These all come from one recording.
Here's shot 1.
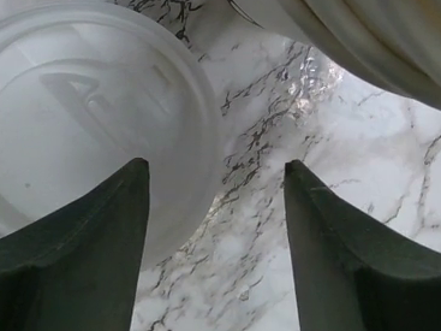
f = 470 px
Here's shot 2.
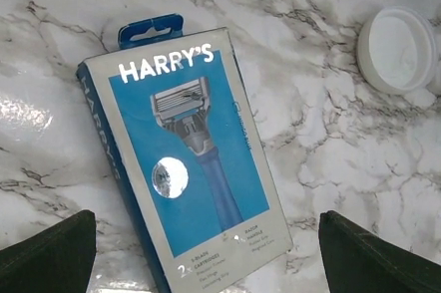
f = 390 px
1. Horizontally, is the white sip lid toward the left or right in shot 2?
Right.
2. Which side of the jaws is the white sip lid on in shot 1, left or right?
Left.
